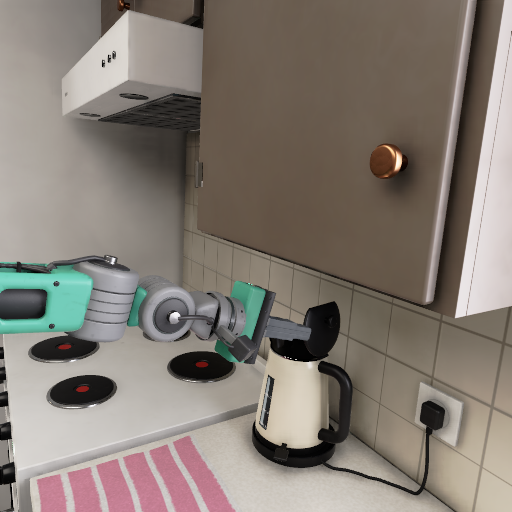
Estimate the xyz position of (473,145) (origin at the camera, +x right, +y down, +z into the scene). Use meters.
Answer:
(0.187, -0.095, 0.362)

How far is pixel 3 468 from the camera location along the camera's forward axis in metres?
0.812

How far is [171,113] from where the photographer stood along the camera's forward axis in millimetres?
1075

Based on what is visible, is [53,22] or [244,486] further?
[53,22]

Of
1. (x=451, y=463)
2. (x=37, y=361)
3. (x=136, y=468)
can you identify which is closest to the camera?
(x=451, y=463)

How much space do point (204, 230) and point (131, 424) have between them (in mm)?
468

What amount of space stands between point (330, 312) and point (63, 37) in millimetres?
1239

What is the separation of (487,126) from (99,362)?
1.129 m

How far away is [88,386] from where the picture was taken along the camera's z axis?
1.046 m

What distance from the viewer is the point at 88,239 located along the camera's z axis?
151.8cm

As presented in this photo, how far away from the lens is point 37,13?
1309 millimetres

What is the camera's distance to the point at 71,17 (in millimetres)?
1359

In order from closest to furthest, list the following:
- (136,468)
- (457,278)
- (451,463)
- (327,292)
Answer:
(457,278)
(451,463)
(136,468)
(327,292)

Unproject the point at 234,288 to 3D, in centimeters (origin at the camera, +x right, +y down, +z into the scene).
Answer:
(-3.2, 4.8, 62.6)

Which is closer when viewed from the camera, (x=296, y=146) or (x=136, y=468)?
(x=296, y=146)

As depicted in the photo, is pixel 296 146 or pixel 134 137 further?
pixel 134 137

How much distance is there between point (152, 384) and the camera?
1087 mm

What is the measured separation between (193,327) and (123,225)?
113.3 cm

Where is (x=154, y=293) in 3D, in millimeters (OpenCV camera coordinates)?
(-121, 45, 501)

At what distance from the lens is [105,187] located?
1.515 metres

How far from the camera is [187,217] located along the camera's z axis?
5.486ft

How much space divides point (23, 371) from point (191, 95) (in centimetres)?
83.9

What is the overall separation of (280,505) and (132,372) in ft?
1.882
